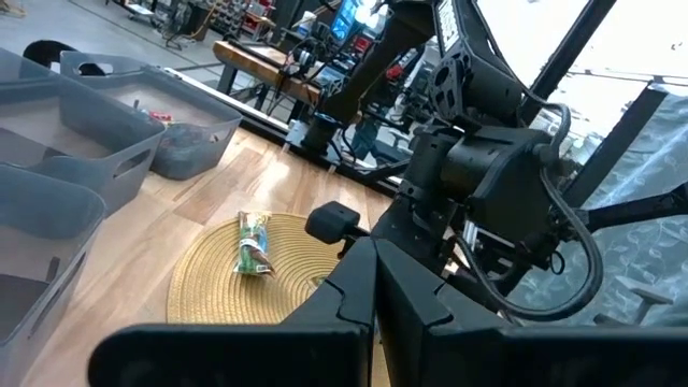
Looking at this photo, what's the depth of the surface at <73, 168>, in meters? Reply in plain English. Around 0.258 m.
Quick one: depth of the surface at <305, 160>, in meters? Reply in plain English. About 0.692 m.
Which sits in front relative to the camera, the surface at <532, 199> or the surface at <441, 254>? Reply in plain English. The surface at <532, 199> is nearer the lens.
Find the distance between the surface at <220, 273> and the camera. Report lengths in meters. Reply in plain English. Maybe 0.323 m.
